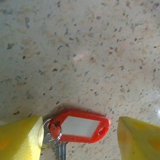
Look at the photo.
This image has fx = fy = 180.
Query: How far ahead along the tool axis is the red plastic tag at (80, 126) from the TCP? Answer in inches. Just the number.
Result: 0.7
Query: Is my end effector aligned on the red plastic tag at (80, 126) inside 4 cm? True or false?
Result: True.
